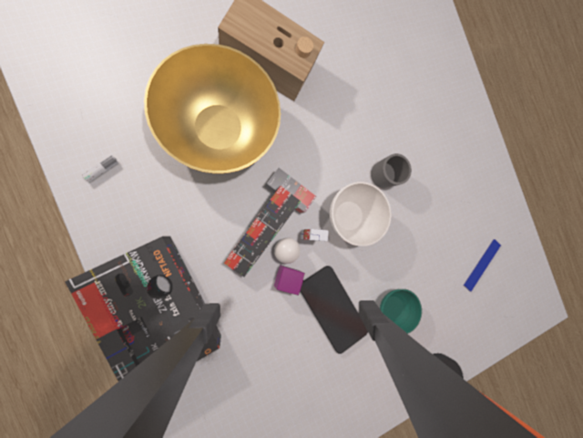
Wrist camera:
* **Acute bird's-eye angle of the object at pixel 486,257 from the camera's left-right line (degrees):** 50
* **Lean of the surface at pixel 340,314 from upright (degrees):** 90
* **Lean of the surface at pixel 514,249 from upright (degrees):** 90
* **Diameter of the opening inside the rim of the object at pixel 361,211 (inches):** 3.9
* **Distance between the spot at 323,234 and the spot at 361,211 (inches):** 4.5
